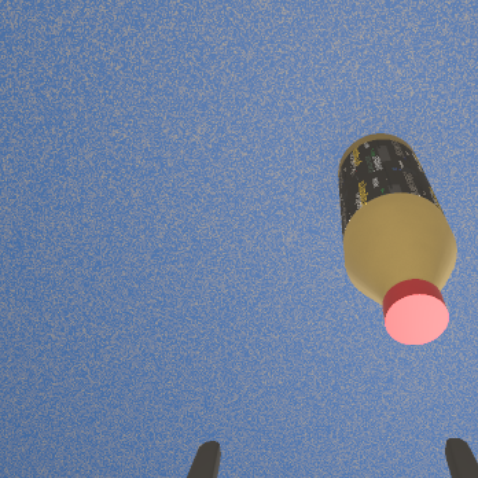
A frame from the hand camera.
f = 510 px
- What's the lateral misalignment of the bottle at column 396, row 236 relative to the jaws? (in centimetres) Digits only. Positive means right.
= 3.9
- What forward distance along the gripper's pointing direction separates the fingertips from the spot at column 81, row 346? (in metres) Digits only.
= 0.317
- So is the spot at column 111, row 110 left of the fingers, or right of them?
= left
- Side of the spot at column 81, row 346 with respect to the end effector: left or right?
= left
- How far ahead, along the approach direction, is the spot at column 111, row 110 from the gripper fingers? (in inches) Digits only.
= 12.0
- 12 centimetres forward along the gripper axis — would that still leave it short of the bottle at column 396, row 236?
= Yes
